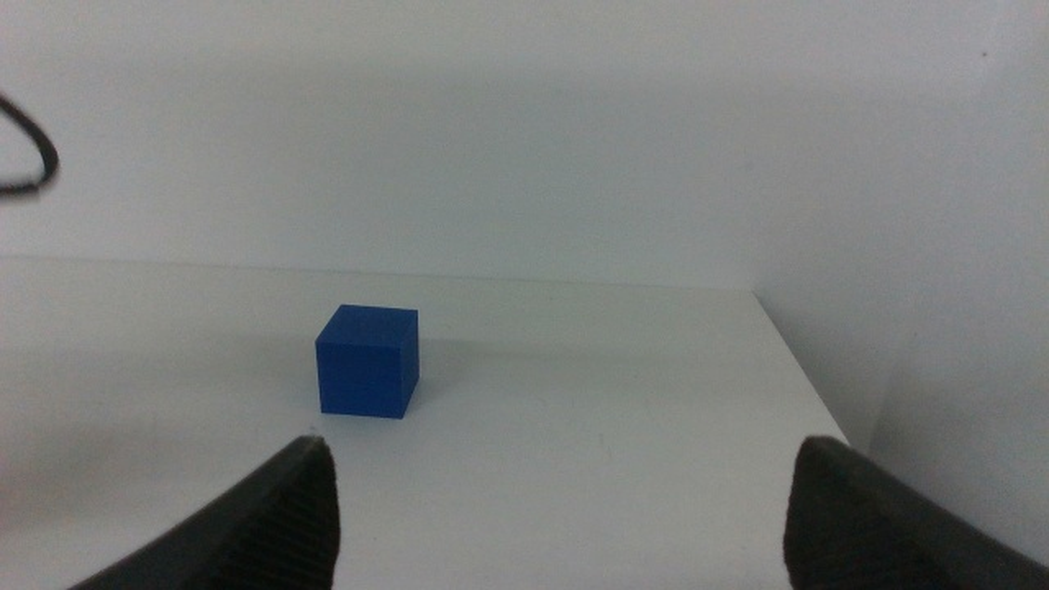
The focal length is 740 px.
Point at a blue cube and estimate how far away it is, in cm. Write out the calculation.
Location: (367, 361)
Edges: (363, 415), (370, 307)
Apparent span = sqrt((370 - 363)^2 + (415 - 307)^2) = 108 px
True span ≈ 6.9 cm
Distance = focal length * true span / apparent span = 740 * 6.9 / 108 = 47.3 cm
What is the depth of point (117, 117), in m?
0.595
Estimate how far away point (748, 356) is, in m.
0.549
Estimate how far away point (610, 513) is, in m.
0.385
